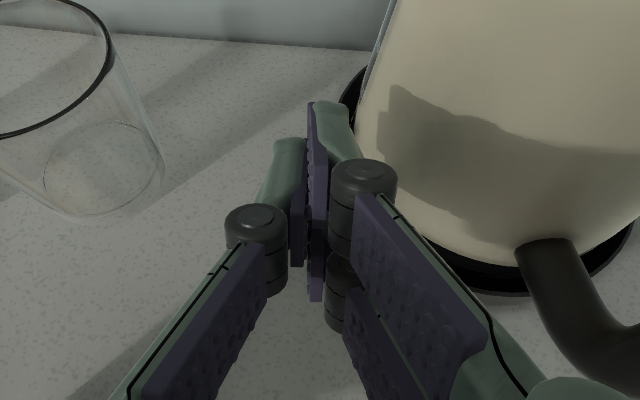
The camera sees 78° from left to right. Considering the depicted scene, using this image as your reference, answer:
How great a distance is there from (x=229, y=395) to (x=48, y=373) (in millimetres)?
89

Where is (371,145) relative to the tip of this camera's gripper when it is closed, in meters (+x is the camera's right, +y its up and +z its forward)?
(0.029, 0.021, 0.067)

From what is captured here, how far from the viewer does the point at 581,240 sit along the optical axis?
171mm

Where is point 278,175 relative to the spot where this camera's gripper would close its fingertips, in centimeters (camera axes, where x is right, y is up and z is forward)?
(-0.8, 0.1, -1.6)

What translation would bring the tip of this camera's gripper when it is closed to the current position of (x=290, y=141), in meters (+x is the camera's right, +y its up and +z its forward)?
(-0.006, 0.013, 0.002)

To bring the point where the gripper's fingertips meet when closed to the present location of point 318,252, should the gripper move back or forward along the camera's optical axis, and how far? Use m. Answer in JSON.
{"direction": "back", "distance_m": 0.025}

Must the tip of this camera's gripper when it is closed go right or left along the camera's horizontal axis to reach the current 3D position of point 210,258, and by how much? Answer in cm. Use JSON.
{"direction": "left", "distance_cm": 5.8}

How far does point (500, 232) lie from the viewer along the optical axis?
6.67 inches

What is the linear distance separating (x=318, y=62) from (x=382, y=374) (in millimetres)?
254

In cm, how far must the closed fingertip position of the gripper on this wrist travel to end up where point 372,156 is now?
7.7

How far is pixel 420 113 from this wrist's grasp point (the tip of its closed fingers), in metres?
0.056

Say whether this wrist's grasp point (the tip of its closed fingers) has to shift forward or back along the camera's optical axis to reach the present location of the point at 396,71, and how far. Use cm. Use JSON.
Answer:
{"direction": "forward", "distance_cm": 3.0}

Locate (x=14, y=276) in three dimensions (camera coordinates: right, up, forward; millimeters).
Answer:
(-165, -41, 215)

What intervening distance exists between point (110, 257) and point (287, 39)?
0.193 meters

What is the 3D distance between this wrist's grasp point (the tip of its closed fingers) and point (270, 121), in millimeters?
148

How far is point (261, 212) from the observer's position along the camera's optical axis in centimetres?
9.5

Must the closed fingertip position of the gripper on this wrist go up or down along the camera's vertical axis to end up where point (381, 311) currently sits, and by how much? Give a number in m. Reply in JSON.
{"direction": "down", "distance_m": 0.027}

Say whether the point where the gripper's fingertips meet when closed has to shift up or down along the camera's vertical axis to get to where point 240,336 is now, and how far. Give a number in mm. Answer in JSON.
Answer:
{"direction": "down", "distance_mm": 34}

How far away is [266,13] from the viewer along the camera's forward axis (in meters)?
0.278

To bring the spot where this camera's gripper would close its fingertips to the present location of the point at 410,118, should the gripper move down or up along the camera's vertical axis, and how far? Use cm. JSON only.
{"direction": "up", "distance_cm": 2.7}
